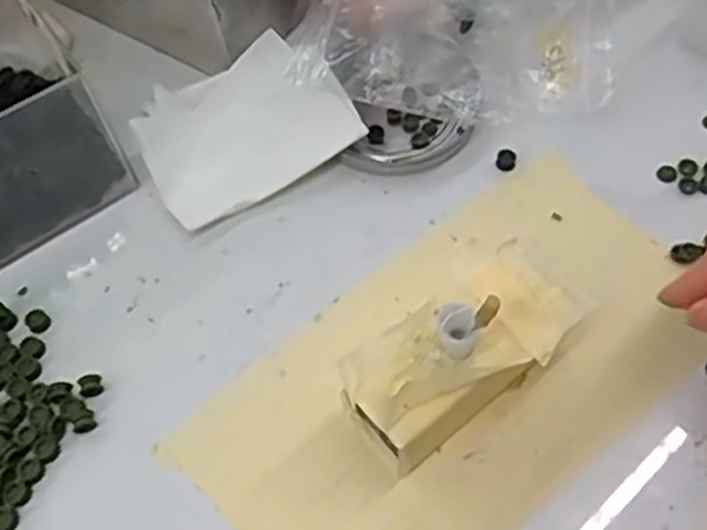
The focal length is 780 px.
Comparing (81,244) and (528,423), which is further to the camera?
(81,244)

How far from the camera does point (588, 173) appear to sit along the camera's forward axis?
0.329 meters

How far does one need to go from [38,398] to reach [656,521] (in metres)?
0.227

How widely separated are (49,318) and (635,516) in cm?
23.5

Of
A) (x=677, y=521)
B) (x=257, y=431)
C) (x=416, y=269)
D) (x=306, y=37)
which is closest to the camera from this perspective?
(x=677, y=521)

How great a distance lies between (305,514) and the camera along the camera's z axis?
0.270 m

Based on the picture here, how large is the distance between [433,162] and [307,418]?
127 mm

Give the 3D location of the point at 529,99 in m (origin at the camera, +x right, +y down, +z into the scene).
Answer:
(0.080, -0.075, 0.348)

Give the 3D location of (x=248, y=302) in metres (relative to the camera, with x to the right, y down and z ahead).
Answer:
(-0.042, 0.015, 0.316)

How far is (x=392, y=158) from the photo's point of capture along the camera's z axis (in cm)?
34.5

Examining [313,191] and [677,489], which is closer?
[677,489]

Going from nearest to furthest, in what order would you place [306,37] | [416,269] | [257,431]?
[257,431] < [416,269] < [306,37]

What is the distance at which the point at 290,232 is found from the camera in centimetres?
32.8

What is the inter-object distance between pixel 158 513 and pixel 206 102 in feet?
0.582

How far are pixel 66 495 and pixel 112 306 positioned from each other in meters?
0.076

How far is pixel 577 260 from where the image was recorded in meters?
0.312

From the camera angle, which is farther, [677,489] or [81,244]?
[81,244]

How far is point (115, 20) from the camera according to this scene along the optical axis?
0.396 m

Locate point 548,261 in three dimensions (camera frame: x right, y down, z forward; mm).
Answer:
(79, -1, 313)

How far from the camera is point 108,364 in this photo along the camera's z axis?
0.307 meters

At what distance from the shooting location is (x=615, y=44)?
0.353 meters

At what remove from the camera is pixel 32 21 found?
41.0 cm

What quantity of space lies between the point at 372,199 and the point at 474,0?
0.102 metres
